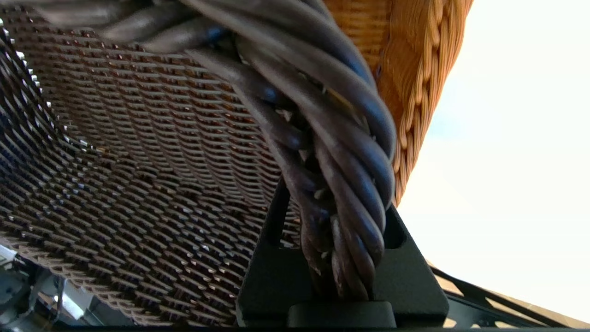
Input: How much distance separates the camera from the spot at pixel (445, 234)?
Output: Roughly 34.6 cm.
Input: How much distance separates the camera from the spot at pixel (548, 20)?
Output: Roughly 21.5 cm.
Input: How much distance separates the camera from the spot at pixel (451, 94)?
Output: Roughly 26.4 cm.
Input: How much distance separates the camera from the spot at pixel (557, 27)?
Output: Roughly 21.5 cm.
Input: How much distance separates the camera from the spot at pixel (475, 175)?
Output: Roughly 29.7 cm.
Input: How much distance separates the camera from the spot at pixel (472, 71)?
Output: Roughly 24.9 cm.
